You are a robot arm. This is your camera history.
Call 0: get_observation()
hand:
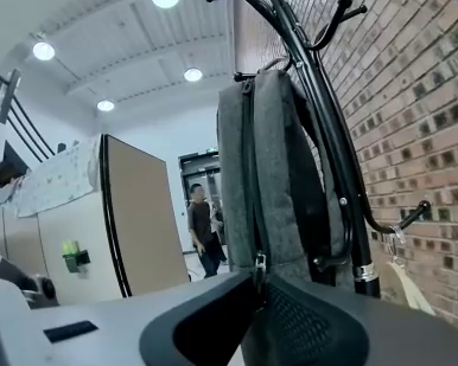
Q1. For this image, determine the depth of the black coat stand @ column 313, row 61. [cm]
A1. It's 24.9 centimetres away.

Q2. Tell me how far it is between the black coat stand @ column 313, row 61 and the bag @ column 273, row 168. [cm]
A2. Just about 24.9 centimetres.

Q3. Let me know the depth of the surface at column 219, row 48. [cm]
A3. Approximately 425.6 centimetres.

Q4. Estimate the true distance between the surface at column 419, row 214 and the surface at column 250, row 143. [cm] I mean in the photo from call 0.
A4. That's roughly 29.8 centimetres.

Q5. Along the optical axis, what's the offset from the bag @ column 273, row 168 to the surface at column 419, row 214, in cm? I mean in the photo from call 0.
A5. 4.8 centimetres.

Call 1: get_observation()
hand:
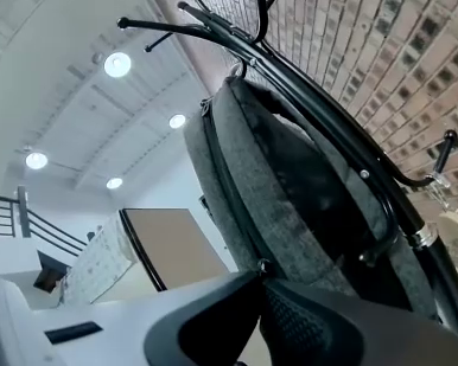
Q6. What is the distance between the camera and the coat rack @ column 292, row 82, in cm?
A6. 22.6 centimetres or so.

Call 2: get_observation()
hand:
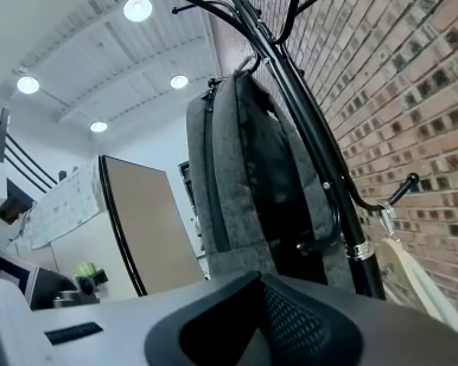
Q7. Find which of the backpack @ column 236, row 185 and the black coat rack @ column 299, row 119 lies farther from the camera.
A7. Probably the black coat rack.

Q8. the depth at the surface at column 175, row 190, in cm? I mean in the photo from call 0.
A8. 545.3 centimetres, roughly.

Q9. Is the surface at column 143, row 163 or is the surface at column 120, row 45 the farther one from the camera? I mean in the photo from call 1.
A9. I think the surface at column 143, row 163.

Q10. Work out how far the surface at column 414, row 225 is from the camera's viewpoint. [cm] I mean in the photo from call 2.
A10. That's 47.9 centimetres.

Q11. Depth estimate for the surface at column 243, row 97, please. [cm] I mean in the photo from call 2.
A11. Looks like 18.9 centimetres.

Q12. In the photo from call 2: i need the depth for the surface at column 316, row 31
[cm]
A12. I'd estimate 64.2 centimetres.

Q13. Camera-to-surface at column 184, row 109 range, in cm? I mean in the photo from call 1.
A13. About 540.5 centimetres.

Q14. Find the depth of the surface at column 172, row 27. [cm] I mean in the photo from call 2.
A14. It's about 343.6 centimetres away.

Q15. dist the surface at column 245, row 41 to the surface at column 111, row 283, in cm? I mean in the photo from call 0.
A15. Estimated: 362.8 centimetres.

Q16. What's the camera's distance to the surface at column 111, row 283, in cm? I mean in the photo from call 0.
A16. The camera is 94.7 centimetres from the surface at column 111, row 283.

